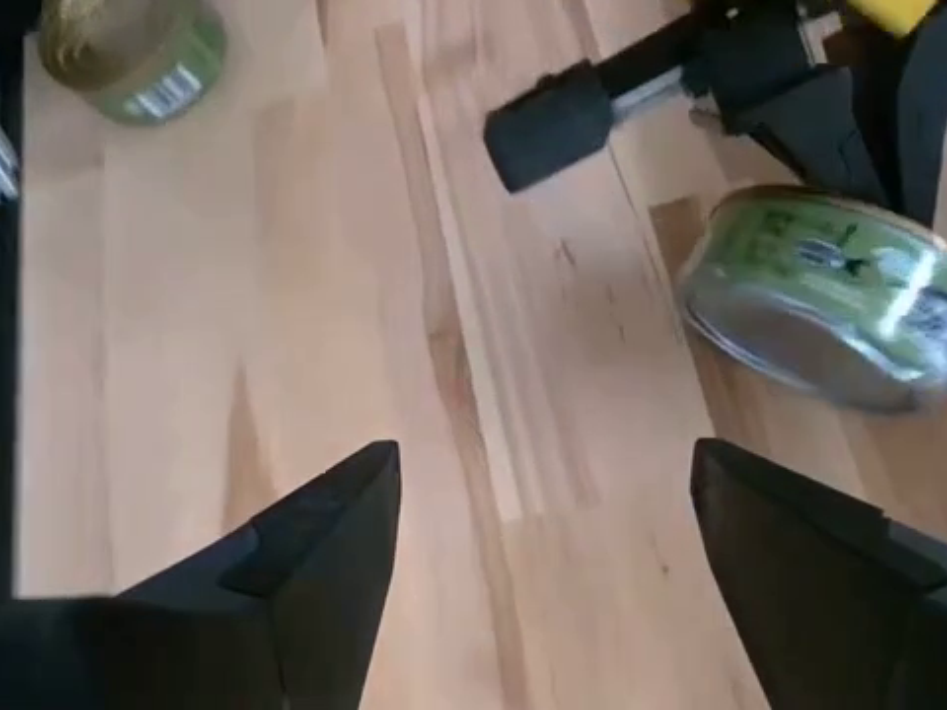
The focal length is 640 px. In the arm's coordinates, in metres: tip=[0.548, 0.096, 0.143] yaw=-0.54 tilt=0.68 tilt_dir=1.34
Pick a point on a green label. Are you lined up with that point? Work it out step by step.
Green label: pixel (805, 249)
Where the gripper would land if it went straight down: (615, 507)
Error right in the image ≈ 0.059 m
Error up in the image ≈ 0.062 m
Image right, in the arm's axes = (cos(yaw), sin(yaw)) = (cos(-0.54), sin(-0.54)) = (0.858, -0.514)
Image up, in the arm's axes = (-sin(yaw), cos(yaw)) = (0.514, 0.858)
Move = error right × image right + error up × image up = 0.059 × (0.858, -0.514) + 0.062 × (0.514, 0.858) = (0.082, 0.023) m
New position = tip + move = (0.548, 0.096) + (0.082, 0.023) = (0.630, 0.119) m
Distance to move = √(0.082² + 0.023²) = 0.085 m
Lined up (within 0.02 m)? 0.085 ≥ 0.02, so no
